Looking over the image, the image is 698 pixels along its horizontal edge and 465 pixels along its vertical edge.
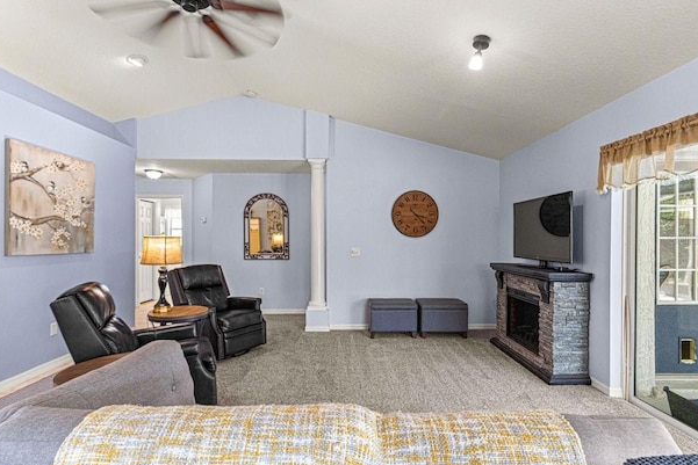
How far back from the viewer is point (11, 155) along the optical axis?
3.43 m

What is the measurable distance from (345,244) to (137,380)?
4239mm

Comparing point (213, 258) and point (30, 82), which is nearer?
point (30, 82)

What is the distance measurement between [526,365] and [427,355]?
3.16 ft

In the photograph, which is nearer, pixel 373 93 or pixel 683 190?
pixel 683 190

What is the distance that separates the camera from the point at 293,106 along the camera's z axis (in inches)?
209

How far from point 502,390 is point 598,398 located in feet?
2.30

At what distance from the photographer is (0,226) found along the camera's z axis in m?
3.38

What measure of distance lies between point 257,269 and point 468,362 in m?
3.84

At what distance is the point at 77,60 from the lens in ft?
12.0

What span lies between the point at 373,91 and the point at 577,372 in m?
3.19

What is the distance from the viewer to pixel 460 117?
14.1 feet

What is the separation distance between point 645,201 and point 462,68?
168cm

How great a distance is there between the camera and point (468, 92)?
3.61 m

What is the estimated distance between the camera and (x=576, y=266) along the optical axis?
359cm

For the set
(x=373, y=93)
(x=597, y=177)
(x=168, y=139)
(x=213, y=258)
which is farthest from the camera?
(x=213, y=258)

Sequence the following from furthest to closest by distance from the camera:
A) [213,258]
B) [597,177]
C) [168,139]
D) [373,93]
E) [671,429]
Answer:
[213,258]
[168,139]
[373,93]
[597,177]
[671,429]

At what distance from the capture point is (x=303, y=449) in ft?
2.41

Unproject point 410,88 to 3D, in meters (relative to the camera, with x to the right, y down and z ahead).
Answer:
(0.58, -1.36, 3.85)

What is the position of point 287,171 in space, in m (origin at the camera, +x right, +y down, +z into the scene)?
(-0.95, -0.95, 6.31)

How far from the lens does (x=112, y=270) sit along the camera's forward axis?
4.85 m

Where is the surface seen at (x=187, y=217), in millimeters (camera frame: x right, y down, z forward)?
(-2805, -261, 7141)
